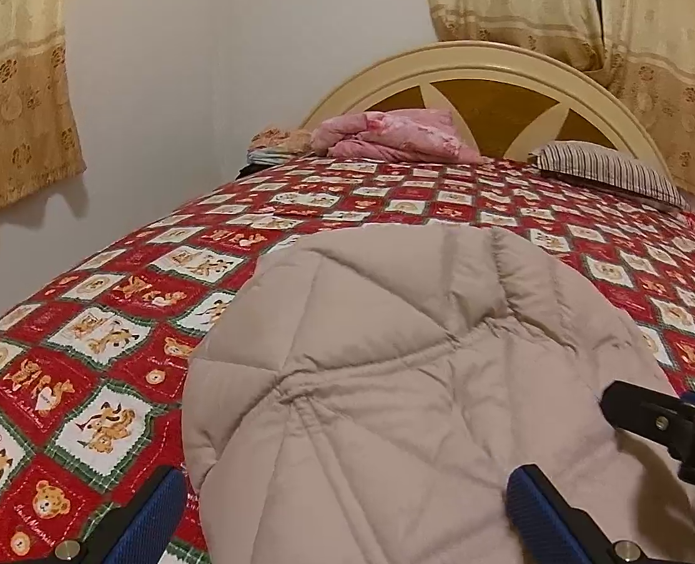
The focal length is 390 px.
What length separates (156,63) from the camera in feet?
4.51

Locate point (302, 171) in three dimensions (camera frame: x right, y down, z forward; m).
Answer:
(-0.124, -0.317, 1.061)

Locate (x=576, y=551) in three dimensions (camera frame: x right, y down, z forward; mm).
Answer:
(50, 54, 56)

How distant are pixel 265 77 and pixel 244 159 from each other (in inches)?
17.68

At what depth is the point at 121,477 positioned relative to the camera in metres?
0.19

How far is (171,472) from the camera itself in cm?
8.7

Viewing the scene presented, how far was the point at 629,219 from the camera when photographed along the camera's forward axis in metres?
0.81

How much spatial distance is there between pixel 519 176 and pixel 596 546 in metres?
1.25

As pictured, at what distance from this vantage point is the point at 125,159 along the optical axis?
133.8 centimetres

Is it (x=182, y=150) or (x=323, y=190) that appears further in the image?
(x=182, y=150)

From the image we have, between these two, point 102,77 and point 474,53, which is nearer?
point 102,77

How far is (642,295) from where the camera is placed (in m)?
0.42

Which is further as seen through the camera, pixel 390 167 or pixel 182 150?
pixel 182 150

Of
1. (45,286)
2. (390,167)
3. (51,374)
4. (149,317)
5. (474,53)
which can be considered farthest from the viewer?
(474,53)

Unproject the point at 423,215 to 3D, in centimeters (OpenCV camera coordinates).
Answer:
(13.1, -11.8, 66.0)

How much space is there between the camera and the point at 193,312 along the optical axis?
0.37 meters

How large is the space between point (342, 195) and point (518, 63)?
1.21m

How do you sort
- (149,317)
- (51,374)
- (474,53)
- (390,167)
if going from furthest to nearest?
1. (474,53)
2. (390,167)
3. (149,317)
4. (51,374)

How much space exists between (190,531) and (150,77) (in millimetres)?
1785

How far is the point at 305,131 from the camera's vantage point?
5.430 feet

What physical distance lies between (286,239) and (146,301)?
8.49 inches

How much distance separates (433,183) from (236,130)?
136.4 cm

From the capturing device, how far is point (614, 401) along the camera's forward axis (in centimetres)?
11.4
